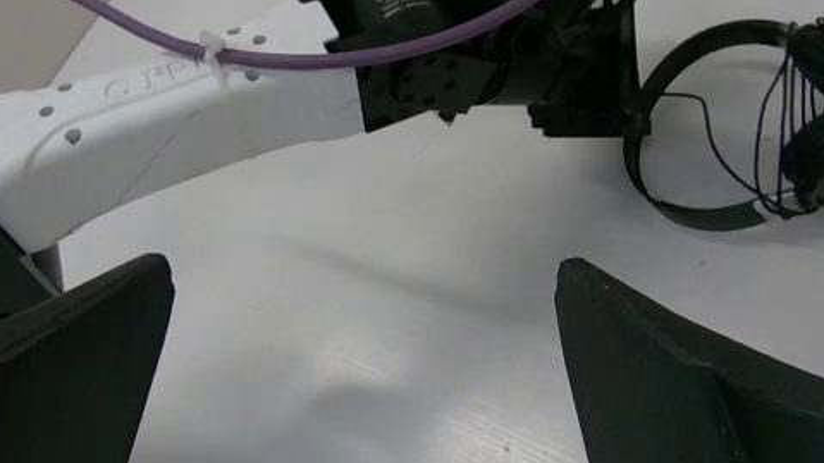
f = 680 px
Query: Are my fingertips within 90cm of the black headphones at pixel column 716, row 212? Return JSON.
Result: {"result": true}
